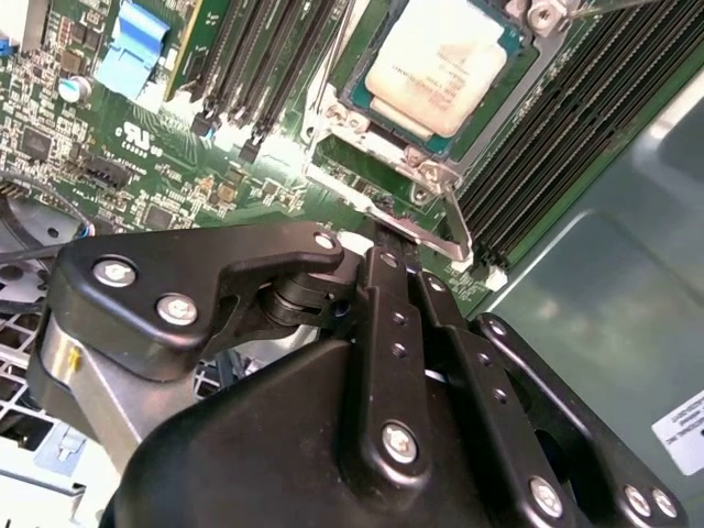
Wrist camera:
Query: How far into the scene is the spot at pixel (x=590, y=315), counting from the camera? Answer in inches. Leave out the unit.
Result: 6.6
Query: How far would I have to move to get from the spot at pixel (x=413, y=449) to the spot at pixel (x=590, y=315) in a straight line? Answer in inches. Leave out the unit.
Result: 5.3
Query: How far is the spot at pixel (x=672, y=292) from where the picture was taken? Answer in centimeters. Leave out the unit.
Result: 14.2
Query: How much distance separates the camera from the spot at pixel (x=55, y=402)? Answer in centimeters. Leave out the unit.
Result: 7.9
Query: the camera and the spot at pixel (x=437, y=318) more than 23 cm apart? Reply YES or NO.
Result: NO
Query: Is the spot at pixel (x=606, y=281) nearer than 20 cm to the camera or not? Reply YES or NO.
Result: YES
